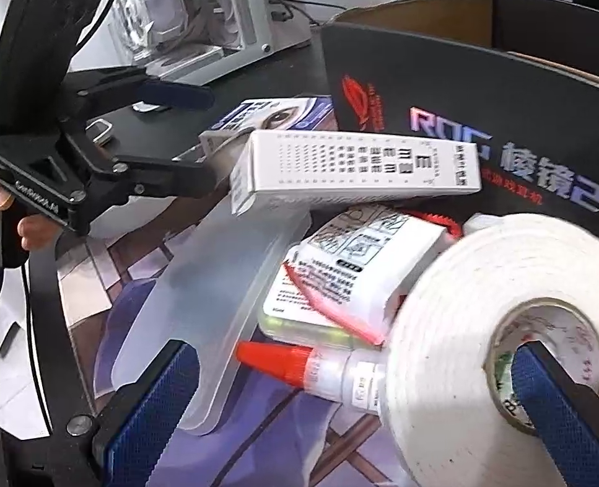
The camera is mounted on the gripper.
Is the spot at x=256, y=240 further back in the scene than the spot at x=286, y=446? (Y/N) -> Y
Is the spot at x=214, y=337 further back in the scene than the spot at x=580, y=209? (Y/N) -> Y
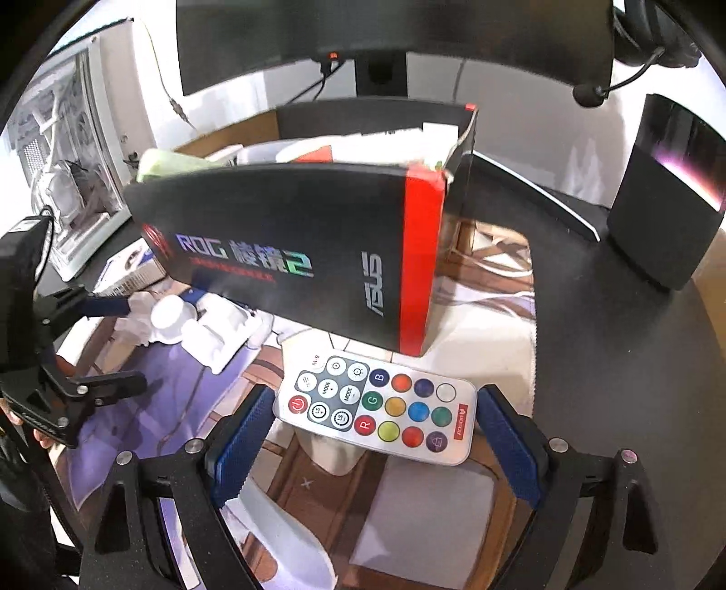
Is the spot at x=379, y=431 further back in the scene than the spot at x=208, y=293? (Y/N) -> N
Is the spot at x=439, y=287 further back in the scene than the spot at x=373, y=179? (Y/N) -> Y
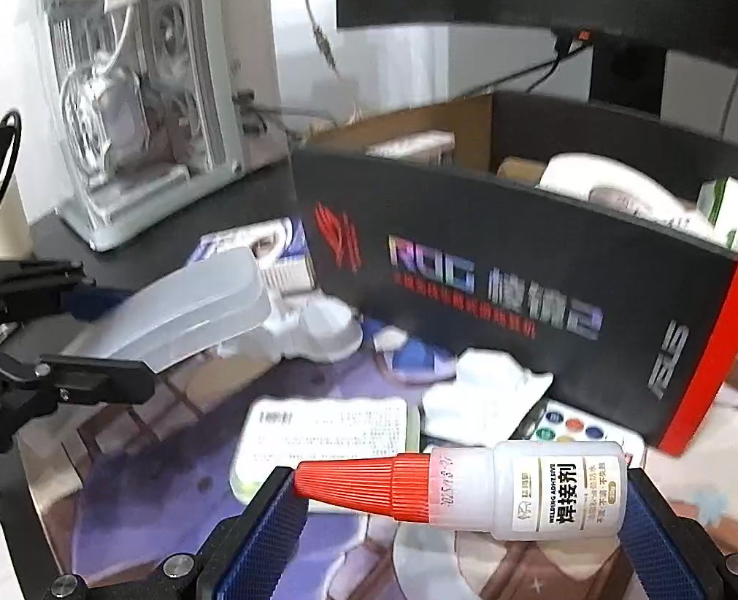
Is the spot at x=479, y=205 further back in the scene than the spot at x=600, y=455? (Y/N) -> Y
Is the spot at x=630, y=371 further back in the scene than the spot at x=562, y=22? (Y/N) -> N
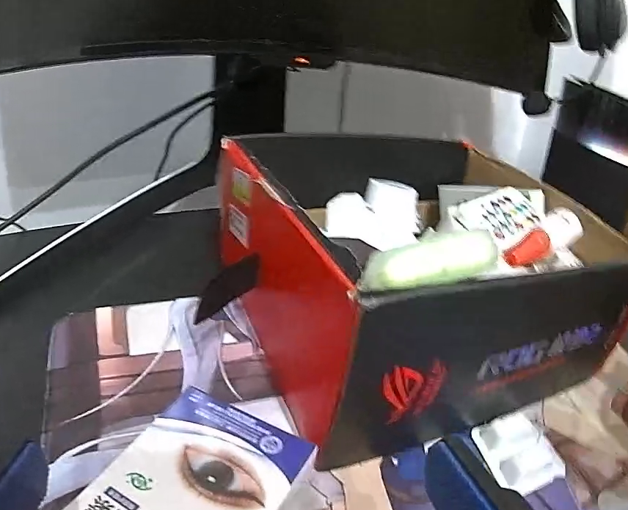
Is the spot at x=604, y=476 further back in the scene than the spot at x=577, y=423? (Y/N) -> N
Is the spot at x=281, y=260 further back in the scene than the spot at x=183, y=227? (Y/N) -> N
